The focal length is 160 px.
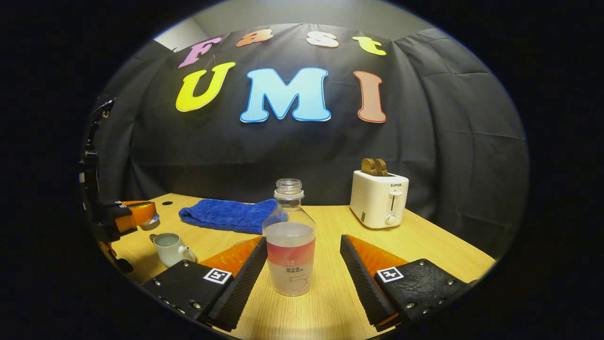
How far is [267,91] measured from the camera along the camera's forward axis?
1.508 ft

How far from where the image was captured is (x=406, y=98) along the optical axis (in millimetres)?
470

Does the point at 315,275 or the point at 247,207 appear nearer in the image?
the point at 315,275

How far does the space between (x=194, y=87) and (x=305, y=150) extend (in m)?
0.631

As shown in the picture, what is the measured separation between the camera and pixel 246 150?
491 millimetres

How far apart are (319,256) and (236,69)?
77.5 cm

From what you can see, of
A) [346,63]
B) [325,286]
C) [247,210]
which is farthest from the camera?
[346,63]

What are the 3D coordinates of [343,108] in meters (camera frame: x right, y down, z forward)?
(0.146, -0.261, 0.474)

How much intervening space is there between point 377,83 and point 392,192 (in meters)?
0.514

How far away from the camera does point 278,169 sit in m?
0.505

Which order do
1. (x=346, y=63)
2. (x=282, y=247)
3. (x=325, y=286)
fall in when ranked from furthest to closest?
(x=346, y=63) > (x=325, y=286) > (x=282, y=247)

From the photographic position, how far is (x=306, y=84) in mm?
460

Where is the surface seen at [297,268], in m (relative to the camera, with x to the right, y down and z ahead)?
(-0.005, 0.115, 0.131)

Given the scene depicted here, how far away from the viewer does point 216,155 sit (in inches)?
19.48

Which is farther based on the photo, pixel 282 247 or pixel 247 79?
pixel 247 79

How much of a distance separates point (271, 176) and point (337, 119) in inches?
12.54

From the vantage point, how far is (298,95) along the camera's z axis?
464 mm

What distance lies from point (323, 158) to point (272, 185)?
0.201 metres

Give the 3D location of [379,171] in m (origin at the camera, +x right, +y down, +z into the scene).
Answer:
(0.201, -0.006, 0.357)

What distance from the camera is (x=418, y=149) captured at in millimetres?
493

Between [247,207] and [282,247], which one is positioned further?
[247,207]

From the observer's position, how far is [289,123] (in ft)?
1.567

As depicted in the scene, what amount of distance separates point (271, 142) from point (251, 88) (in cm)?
26.1
